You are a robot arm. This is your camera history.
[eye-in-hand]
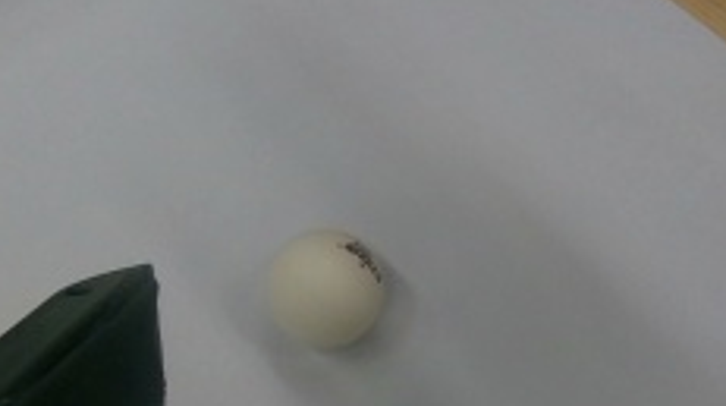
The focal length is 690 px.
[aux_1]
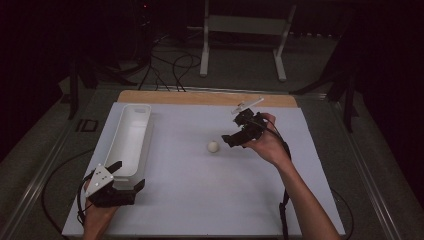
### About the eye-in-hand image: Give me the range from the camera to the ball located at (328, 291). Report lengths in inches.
~8.5 in

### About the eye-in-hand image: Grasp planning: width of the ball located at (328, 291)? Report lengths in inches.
~1.5 in

